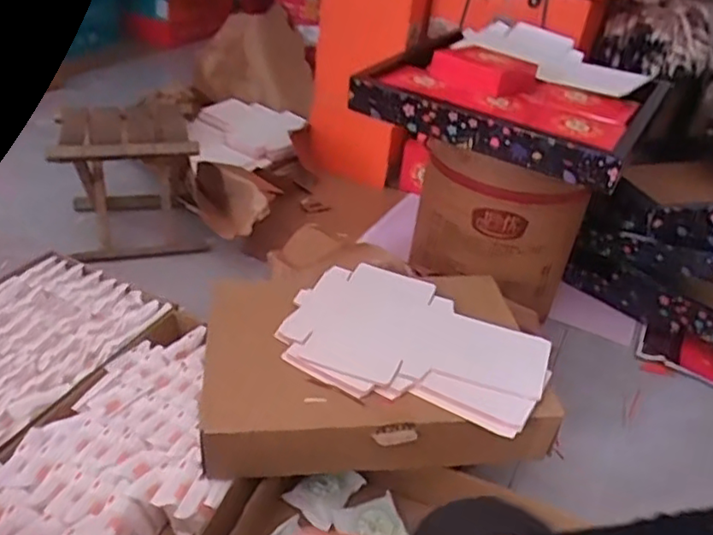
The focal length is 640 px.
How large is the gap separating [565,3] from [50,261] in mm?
1230

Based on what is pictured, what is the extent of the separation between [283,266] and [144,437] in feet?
1.40

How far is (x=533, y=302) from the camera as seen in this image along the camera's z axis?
1.28m

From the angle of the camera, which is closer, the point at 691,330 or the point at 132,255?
the point at 691,330

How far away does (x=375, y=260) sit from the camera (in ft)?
3.68

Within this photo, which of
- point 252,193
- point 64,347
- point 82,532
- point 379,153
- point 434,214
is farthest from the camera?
point 379,153

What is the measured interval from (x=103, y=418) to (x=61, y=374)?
0.400 ft

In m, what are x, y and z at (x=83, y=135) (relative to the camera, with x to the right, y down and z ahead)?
(-0.590, -0.285, 1.374)

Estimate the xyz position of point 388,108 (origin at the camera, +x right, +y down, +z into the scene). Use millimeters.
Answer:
(51, -252, 1010)

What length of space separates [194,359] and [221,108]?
1.12 metres

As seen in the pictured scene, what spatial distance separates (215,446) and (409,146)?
1087 millimetres

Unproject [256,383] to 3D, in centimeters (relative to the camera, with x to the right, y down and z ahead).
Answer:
(-13.0, 15.1, 82.7)

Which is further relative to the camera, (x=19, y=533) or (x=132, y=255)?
(x=132, y=255)

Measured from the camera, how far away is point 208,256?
4.786 feet

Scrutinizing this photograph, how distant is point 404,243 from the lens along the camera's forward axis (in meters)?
1.52

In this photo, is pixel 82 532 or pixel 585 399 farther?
pixel 585 399

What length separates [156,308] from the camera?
1.12m

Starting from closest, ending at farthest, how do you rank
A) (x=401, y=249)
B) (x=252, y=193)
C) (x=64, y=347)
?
(x=64, y=347)
(x=252, y=193)
(x=401, y=249)

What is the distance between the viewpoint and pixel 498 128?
3.047 feet

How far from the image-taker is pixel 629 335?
1367 millimetres

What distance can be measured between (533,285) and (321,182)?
2.426ft

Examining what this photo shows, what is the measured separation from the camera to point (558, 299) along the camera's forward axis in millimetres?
1443

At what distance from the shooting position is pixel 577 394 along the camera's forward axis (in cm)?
123.9
